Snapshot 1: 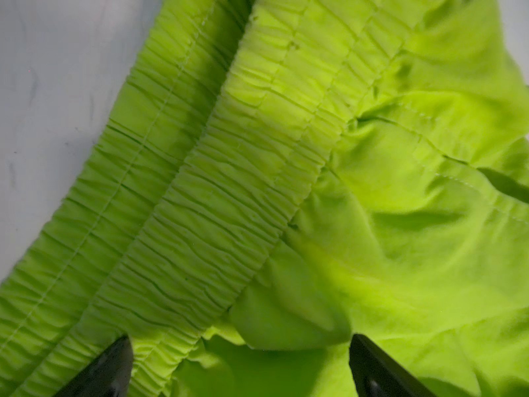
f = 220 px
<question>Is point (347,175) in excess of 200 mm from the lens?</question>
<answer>No</answer>
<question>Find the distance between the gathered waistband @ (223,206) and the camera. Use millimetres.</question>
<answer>~85 mm</answer>
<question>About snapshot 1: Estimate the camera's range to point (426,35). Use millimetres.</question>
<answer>~96 mm</answer>
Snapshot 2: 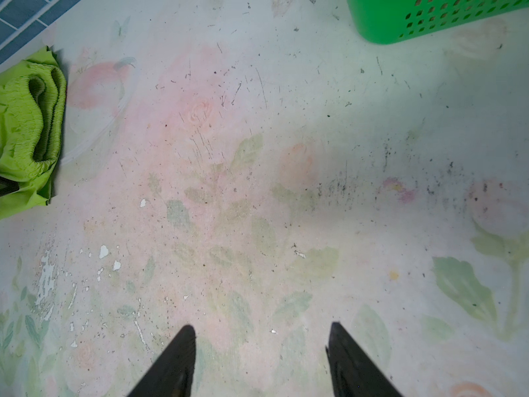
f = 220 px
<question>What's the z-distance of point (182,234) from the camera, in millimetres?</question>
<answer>~274 mm</answer>
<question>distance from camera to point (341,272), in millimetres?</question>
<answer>~206 mm</answer>
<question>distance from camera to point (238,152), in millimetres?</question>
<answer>~261 mm</answer>
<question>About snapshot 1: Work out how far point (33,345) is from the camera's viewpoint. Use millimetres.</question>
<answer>~75 mm</answer>
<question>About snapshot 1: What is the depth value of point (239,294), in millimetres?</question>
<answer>~92 mm</answer>
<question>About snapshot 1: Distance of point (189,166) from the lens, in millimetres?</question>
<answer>~85 mm</answer>
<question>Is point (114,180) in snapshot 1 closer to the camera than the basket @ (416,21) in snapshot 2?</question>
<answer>Yes</answer>
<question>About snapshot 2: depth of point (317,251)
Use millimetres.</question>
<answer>~216 mm</answer>
